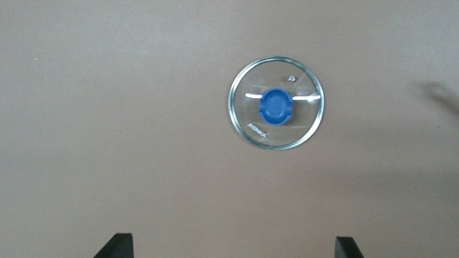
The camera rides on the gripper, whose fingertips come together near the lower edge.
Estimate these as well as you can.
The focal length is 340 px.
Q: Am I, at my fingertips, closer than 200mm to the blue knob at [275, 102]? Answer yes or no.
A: No.
